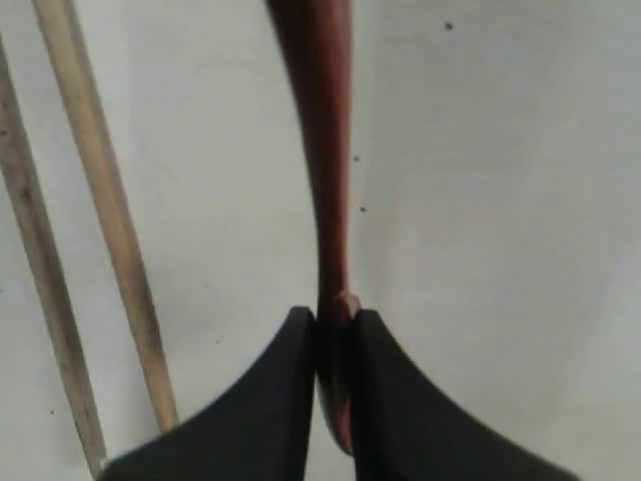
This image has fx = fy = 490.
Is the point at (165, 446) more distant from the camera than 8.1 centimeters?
No
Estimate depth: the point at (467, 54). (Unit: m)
0.144 meters
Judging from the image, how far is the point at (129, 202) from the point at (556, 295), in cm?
16.1 centimeters
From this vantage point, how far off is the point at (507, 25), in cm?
14.1 centimeters
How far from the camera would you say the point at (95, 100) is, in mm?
136 millimeters
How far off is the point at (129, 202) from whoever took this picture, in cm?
15.3 centimeters
